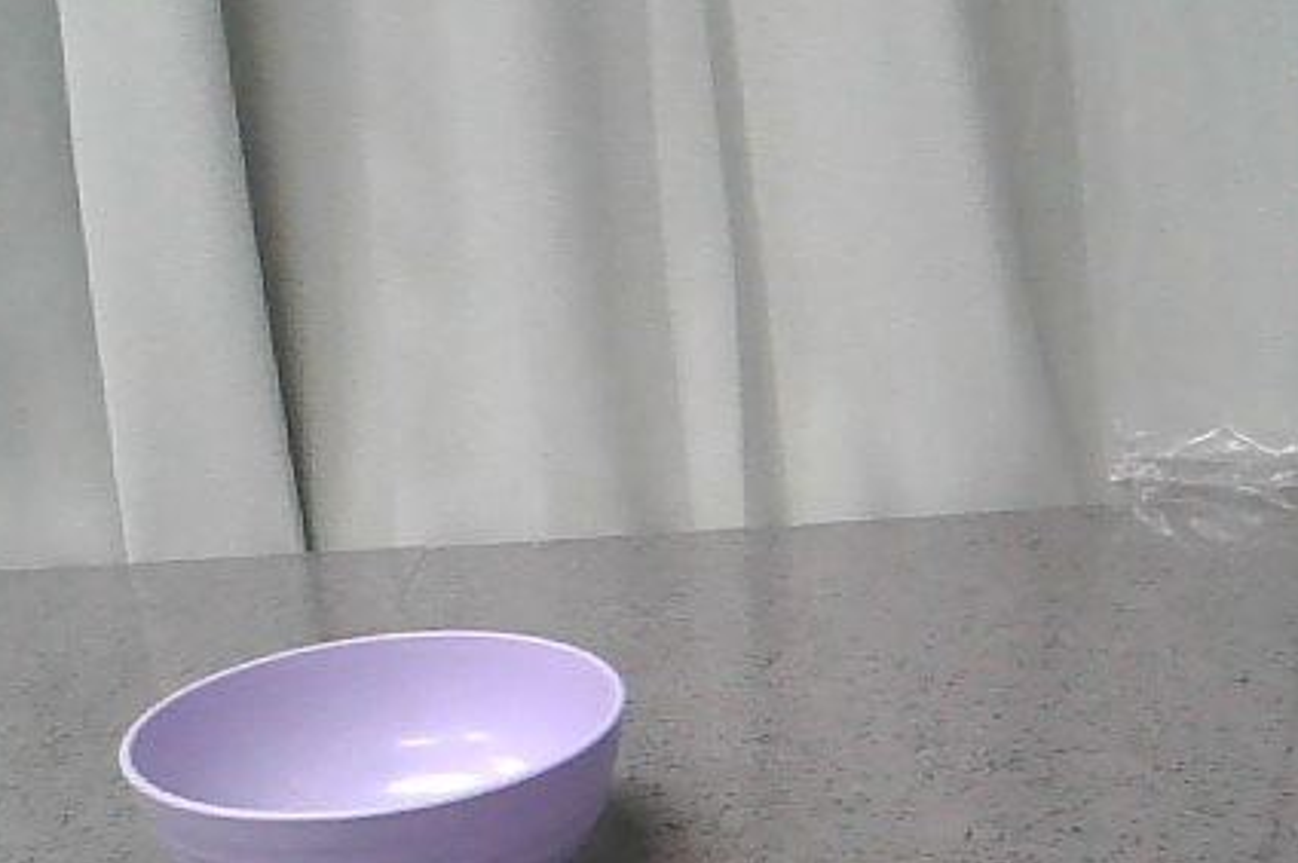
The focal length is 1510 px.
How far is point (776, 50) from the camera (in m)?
0.768
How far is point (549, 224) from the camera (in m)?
0.778
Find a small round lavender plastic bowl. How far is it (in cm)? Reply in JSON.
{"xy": [405, 726], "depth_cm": 47.0}
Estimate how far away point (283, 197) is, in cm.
77.1
